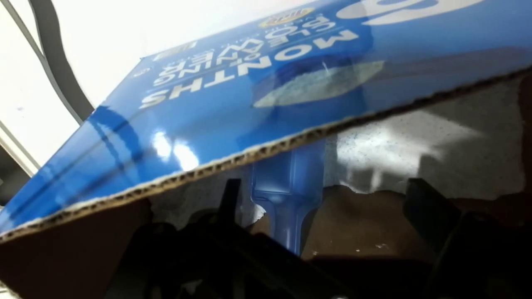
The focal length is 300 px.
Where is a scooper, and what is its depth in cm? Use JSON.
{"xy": [287, 187], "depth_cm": 25.3}
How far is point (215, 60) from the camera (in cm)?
19.9
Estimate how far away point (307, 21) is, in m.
0.215
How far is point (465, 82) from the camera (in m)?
0.088
